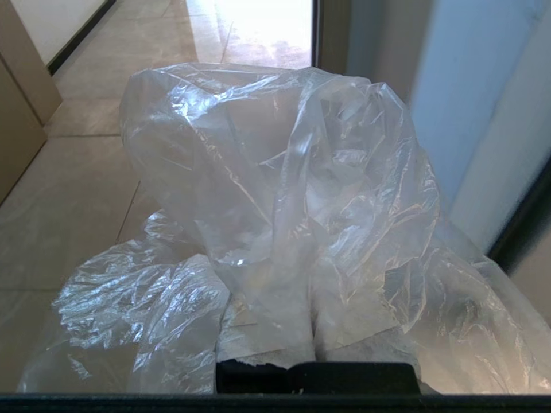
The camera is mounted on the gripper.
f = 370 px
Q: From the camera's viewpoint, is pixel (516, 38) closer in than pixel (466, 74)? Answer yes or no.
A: yes
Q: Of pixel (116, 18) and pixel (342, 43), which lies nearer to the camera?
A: pixel (342, 43)
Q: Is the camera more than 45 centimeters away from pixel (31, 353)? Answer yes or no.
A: yes
